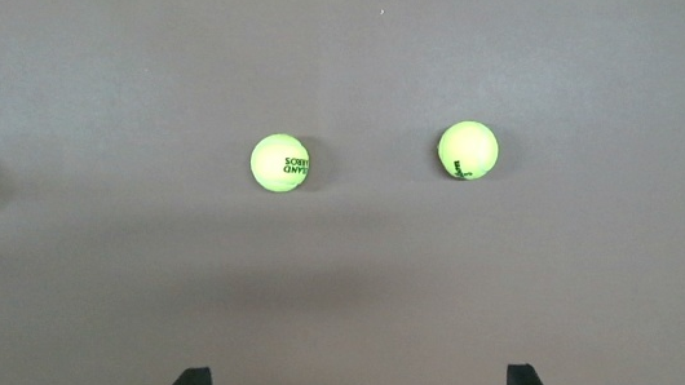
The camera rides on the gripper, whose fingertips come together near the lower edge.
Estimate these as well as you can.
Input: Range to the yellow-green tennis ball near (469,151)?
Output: Roughly 0.561 m
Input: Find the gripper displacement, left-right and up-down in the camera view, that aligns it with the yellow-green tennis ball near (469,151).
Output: 0.100 m right, then 0.060 m up
